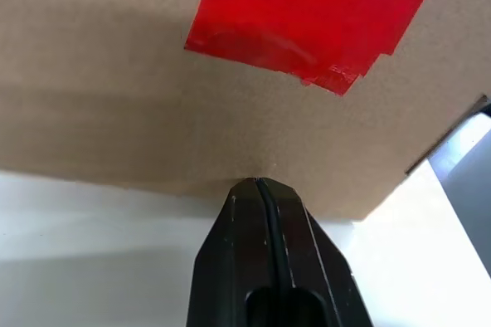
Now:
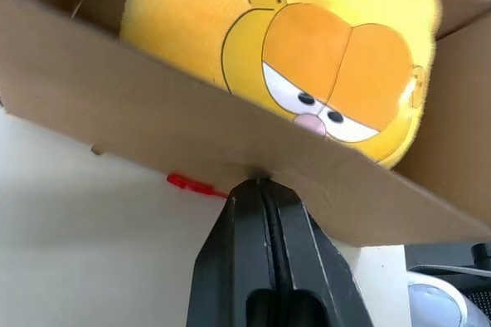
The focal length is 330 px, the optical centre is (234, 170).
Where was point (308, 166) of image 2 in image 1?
moved
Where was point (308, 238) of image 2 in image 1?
on the gripper
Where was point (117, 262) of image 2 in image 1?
out of view
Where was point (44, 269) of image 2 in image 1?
out of view
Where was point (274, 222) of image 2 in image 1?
on the gripper
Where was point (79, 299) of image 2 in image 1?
out of view
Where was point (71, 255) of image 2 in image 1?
out of view
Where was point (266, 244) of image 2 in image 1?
on the gripper
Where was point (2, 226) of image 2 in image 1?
out of view
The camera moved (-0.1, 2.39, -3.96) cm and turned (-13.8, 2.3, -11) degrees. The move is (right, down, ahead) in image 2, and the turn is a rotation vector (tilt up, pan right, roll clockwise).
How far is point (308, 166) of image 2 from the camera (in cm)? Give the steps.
In image 1: it moved, so can't triangulate
Depth ≈ 9.0 cm
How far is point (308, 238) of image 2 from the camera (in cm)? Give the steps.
In image 1: it moves with the camera, so can't triangulate
Depth ≈ 6.6 cm
